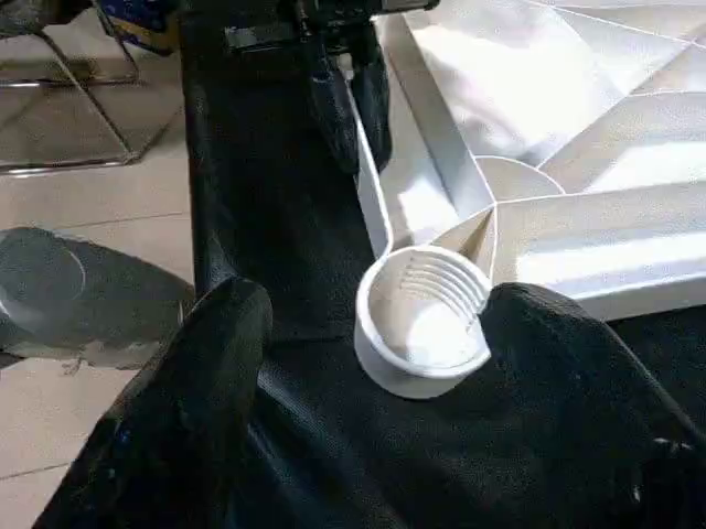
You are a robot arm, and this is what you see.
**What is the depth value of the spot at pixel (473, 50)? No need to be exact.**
33 cm

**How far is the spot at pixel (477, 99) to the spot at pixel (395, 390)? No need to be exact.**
21 cm

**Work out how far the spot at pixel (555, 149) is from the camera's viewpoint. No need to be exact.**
27 cm

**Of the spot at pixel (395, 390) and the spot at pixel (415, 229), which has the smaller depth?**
the spot at pixel (395, 390)

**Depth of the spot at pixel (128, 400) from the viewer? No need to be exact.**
6 cm

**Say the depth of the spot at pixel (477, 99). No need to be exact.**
30 cm

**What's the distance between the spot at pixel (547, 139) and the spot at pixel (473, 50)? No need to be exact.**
10 cm

